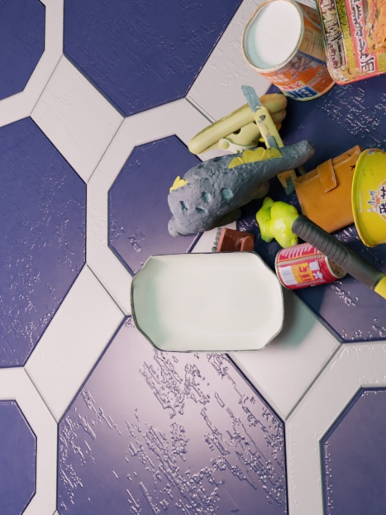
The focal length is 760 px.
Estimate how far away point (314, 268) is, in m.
1.11
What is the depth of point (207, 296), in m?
1.19
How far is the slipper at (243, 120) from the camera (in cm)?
126.8
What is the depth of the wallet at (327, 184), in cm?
116.3
